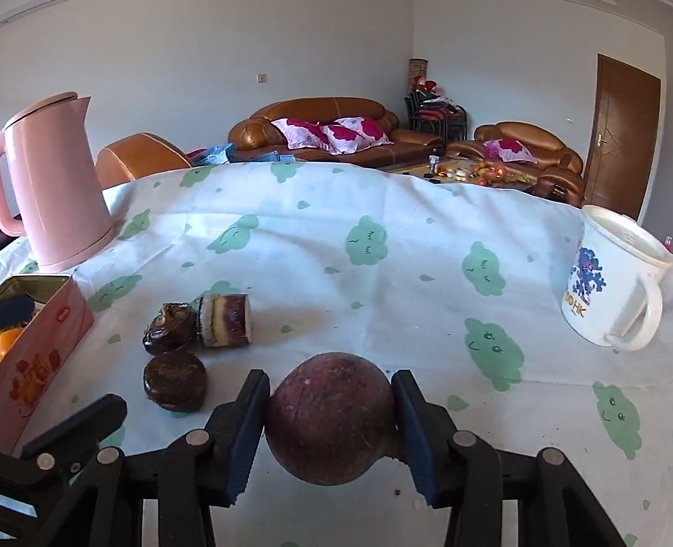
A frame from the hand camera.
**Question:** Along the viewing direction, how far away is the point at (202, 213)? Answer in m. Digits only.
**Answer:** 0.361

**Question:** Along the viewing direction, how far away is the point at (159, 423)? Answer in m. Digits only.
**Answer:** 0.146

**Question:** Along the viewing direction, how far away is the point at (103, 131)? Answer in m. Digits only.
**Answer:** 1.664

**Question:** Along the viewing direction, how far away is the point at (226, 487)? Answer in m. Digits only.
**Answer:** 0.056

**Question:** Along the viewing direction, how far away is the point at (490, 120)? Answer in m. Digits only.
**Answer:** 3.367

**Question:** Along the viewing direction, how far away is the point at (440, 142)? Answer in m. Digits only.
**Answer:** 3.186

